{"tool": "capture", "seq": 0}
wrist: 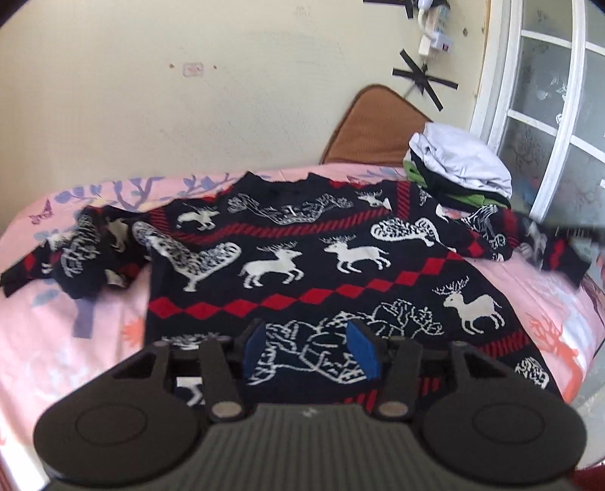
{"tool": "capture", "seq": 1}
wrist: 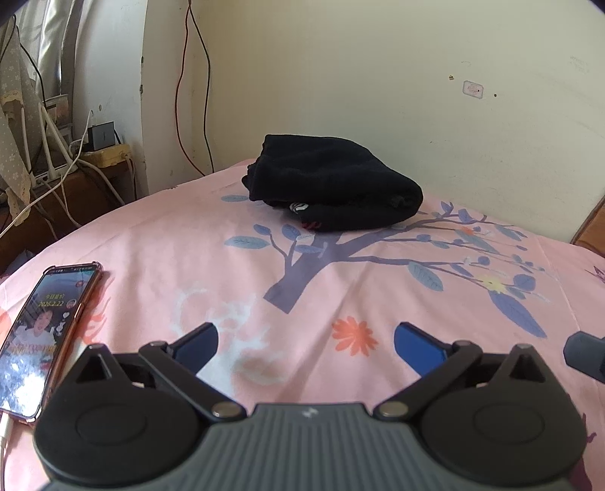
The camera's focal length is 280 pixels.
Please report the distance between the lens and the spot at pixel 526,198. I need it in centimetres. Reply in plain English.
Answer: Approximately 35.6 centimetres.
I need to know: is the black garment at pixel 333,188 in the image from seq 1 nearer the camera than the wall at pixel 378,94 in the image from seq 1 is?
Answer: yes
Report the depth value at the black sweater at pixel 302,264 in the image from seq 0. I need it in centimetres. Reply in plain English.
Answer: Estimated at 29.0 centimetres.
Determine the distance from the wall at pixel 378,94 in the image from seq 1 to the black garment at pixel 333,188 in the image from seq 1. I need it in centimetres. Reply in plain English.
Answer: Approximately 22.4 centimetres.
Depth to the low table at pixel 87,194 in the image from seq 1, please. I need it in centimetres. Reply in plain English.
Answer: I'd estimate 48.0 centimetres.
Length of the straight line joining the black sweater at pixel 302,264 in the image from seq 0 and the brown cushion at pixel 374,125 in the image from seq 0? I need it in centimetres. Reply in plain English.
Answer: About 42.8 centimetres.
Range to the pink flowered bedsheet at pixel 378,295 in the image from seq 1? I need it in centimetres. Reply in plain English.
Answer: It's roughly 23.0 centimetres from the lens.
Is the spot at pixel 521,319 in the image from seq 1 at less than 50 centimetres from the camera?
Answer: yes
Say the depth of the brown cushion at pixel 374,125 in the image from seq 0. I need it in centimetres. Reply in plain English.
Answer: Estimated at 55.7 centimetres.
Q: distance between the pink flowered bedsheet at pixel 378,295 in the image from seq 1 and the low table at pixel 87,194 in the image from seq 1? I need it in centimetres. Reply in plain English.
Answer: About 64.8 centimetres.
